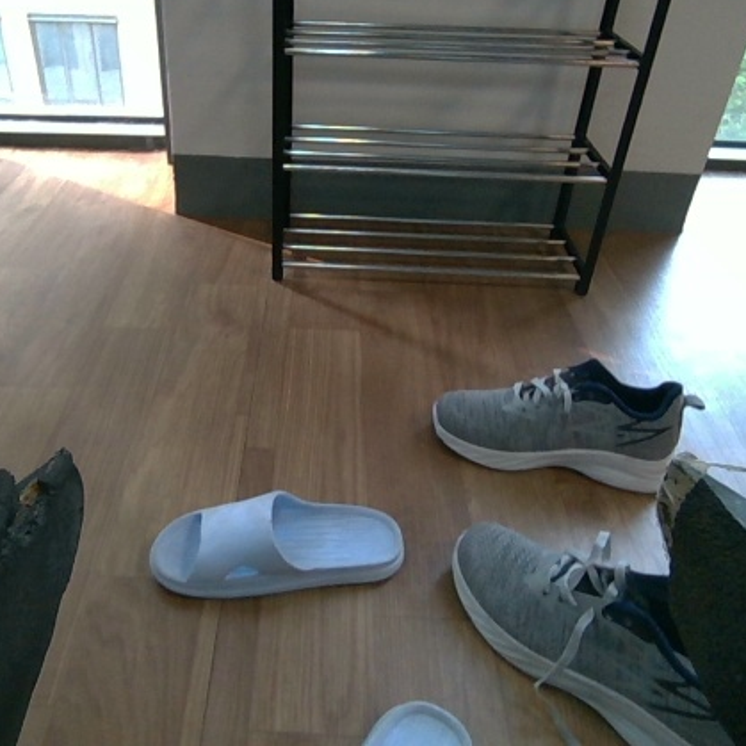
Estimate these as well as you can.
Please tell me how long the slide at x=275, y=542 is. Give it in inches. 9.3 inches.
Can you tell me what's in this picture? A pair of grey sneakers and light-coloured slippers lie on a wood-look floor in front of an empty metal shoe rack, with gripper fingers at the edges.
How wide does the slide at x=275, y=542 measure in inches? 3.4 inches.
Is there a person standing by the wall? No, nobody is there.
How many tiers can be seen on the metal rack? Three tiers of the rack are visible.
